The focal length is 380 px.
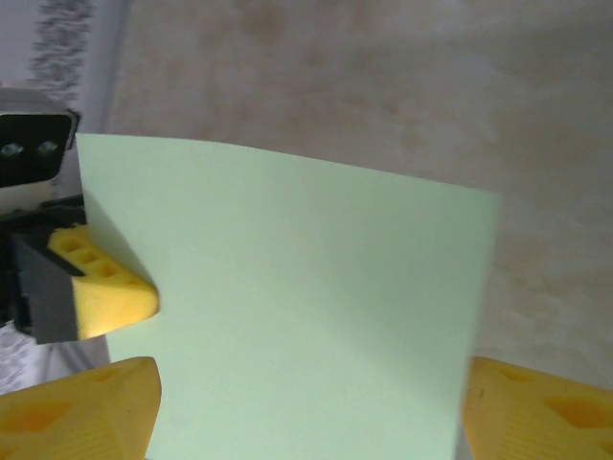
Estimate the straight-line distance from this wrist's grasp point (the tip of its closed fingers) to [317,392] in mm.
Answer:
55

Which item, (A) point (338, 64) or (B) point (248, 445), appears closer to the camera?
(B) point (248, 445)

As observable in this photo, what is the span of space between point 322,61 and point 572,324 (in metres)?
0.253

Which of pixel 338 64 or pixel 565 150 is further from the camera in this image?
pixel 338 64

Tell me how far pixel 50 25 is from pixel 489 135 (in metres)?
0.726

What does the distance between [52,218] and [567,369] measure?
0.276 metres

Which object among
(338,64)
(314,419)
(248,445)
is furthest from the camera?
(338,64)

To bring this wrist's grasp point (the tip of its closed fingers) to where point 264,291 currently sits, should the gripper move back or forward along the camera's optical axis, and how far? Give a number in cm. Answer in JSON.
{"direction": "forward", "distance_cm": 5.7}

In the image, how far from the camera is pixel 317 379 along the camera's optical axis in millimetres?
141

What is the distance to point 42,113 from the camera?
0.182 metres

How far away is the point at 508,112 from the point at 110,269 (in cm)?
23.0

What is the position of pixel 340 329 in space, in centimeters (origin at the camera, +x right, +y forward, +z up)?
(1.2, 12.9, -3.3)

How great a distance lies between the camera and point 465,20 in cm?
22.9

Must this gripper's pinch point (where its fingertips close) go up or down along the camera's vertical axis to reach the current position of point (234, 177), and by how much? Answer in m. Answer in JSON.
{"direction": "up", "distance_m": 0.057}

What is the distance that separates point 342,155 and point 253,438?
19.6cm

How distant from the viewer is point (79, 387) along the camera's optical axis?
74 mm

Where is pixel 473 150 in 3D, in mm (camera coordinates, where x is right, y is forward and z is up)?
(97, 218, 48)

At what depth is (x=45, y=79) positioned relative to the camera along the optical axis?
627 mm

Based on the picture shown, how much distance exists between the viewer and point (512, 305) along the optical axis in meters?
0.196

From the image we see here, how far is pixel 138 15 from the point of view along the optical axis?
59.7 cm

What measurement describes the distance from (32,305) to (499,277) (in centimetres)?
24.4

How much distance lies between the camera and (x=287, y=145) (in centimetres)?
32.6

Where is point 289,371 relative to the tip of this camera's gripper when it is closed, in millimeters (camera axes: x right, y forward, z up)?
(-7, 56, -19)

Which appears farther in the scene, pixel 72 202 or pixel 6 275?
pixel 72 202

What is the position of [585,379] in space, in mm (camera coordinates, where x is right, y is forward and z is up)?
(129, 172, -67)

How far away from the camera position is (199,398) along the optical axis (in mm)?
191

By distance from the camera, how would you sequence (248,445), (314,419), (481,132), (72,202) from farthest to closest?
(72,202), (481,132), (248,445), (314,419)
